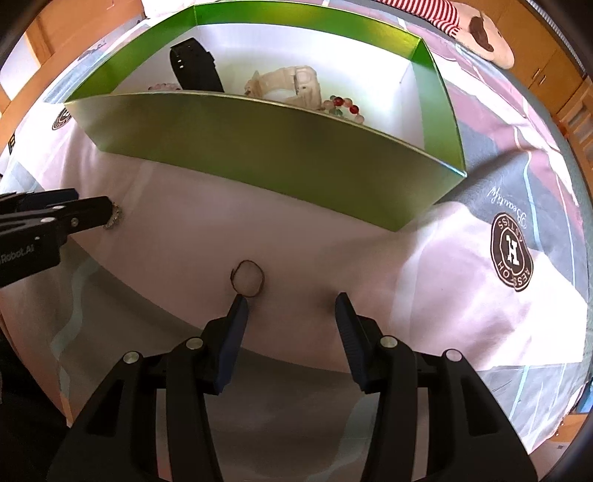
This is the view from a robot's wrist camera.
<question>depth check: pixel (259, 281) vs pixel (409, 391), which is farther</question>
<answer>pixel (259, 281)</answer>
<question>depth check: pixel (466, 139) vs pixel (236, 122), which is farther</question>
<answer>pixel (466, 139)</answer>
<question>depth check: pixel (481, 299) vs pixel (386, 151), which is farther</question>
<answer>pixel (481, 299)</answer>
